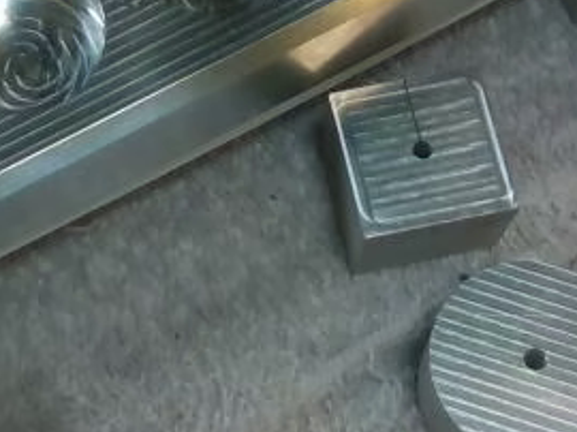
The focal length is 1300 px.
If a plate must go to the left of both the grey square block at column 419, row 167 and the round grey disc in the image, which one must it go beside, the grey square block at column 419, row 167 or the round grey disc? The grey square block.
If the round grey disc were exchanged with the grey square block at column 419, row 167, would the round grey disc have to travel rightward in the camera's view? No.
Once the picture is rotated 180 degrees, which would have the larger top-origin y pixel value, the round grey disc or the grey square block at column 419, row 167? The grey square block.
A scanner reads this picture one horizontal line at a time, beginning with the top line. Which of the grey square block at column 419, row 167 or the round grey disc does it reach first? The grey square block.
